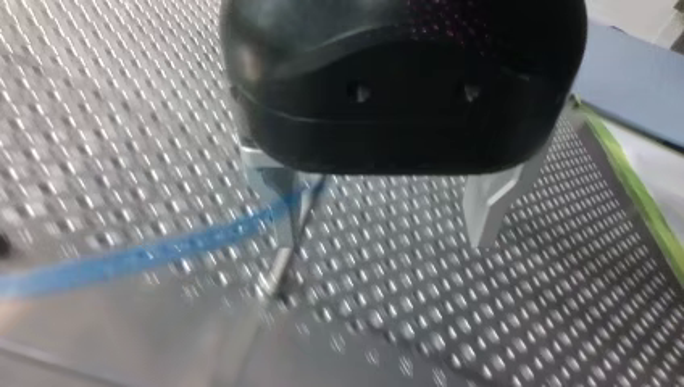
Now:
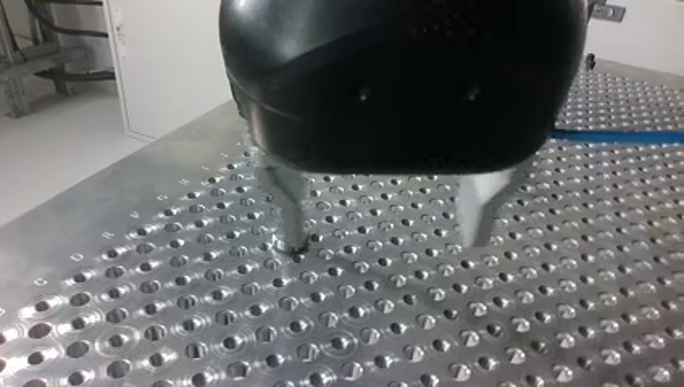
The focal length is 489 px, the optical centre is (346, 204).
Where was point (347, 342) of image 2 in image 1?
out of view
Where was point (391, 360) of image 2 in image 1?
out of view
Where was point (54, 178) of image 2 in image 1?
out of view
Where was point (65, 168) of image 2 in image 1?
out of view
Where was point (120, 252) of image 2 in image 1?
out of view
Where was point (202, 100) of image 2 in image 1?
out of view
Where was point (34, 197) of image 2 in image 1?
out of view
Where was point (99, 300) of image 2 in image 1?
out of view
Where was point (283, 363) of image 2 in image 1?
out of view
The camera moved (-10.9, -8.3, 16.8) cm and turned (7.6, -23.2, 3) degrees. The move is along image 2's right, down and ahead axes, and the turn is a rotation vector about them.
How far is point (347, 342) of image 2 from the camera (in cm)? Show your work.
In image 1: out of view, so can't triangulate
Estimated depth ≈ 21.1 cm
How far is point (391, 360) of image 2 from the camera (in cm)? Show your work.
In image 1: out of view, so can't triangulate
Estimated depth ≈ 20.6 cm
